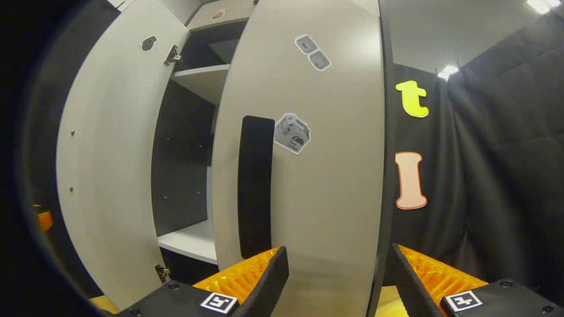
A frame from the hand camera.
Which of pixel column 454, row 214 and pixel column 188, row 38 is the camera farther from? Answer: Pixel column 454, row 214
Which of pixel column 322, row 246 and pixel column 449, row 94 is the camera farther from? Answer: Pixel column 449, row 94
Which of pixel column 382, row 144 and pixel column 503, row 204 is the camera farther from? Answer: Pixel column 503, row 204
